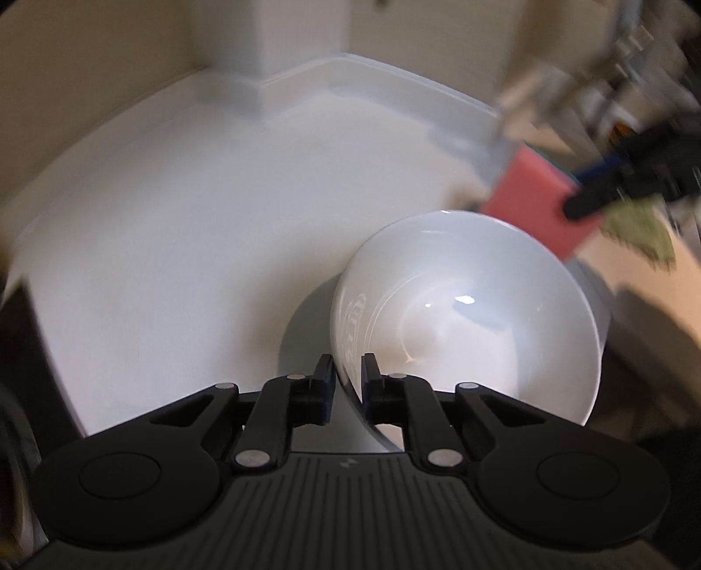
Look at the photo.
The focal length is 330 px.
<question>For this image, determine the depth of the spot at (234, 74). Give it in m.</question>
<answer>0.368 metres</answer>
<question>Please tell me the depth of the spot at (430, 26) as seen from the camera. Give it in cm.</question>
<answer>30.4 centimetres</answer>
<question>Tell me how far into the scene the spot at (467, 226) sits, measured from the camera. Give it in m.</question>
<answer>0.203 metres</answer>
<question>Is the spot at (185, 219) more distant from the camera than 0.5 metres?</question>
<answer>nope</answer>
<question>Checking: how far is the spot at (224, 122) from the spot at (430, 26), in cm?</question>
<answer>29.6 centimetres</answer>
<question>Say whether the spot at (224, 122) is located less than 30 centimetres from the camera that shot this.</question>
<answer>nope</answer>
